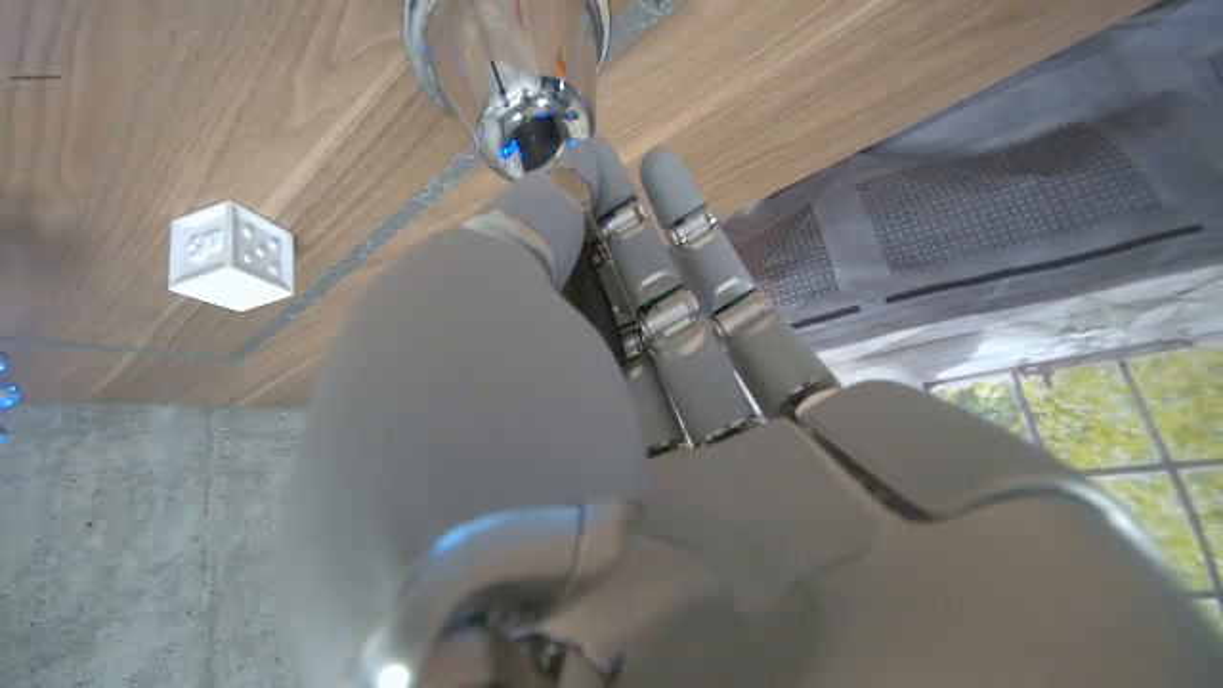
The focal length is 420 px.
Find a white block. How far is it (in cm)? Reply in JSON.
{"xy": [232, 249], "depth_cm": 30.3}
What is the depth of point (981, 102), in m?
0.38
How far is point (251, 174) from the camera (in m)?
0.29
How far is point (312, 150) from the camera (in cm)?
28.6
